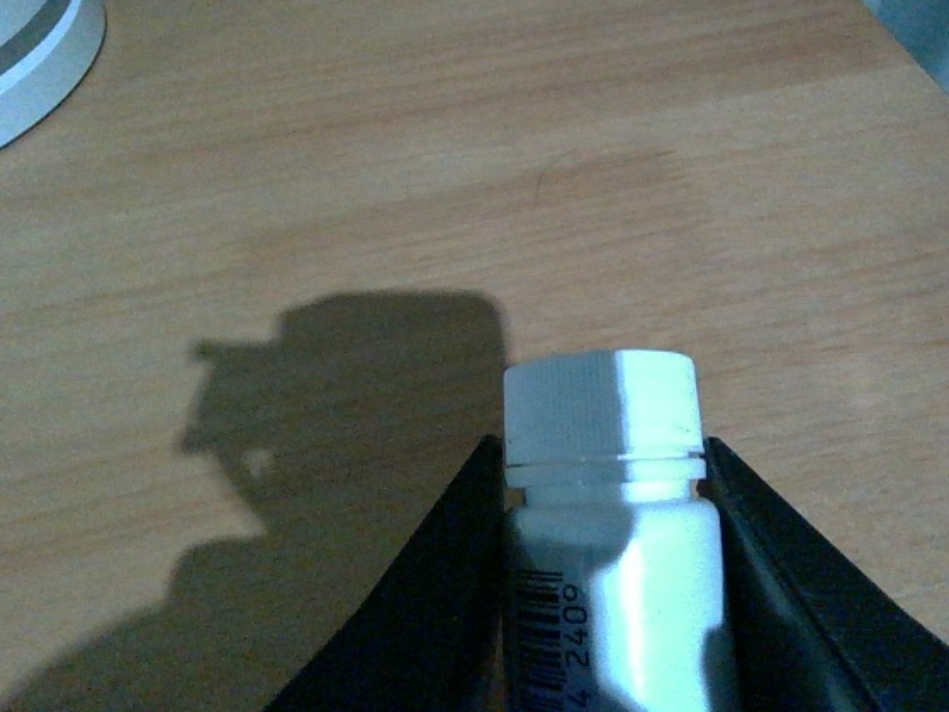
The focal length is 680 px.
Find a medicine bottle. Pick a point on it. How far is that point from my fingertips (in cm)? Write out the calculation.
Where the fingertips would meet: pixel (596, 464), depth ~ 10.0 cm
Medicine bottle: pixel (613, 619), depth ~ 7.5 cm
Ahead = object depth - fingertip depth = 7.5 - 10.0 = -2.5 cm
Right of the fingertips ~ 0.0 cm
Down from the fingertips ~ 1.2 cm
Total distance = sqrt(ahead**2 + right**2 + down**2) = sqrt((-2.5)**2 + 0.0**2 + 1.2**2) = 2.8 cm
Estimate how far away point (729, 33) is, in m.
0.23
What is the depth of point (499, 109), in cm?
20.8
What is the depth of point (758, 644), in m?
0.08
